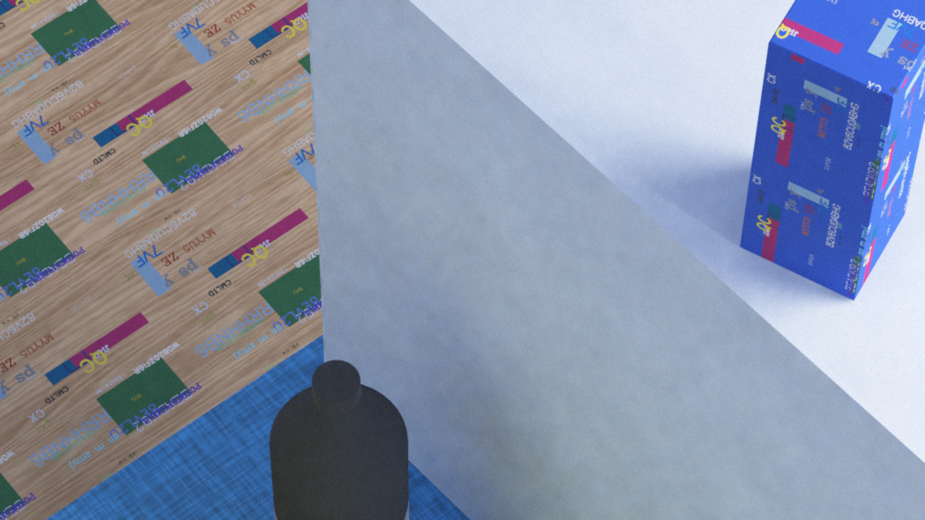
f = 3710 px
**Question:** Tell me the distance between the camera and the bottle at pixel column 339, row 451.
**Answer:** It's about 2.30 m away.

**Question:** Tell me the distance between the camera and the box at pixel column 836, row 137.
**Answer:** It's about 1.90 m away.

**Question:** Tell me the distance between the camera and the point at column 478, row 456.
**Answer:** It's about 2.49 m away.

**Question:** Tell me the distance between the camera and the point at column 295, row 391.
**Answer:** It's about 2.63 m away.

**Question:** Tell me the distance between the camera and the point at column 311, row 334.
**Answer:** It's about 3.51 m away.

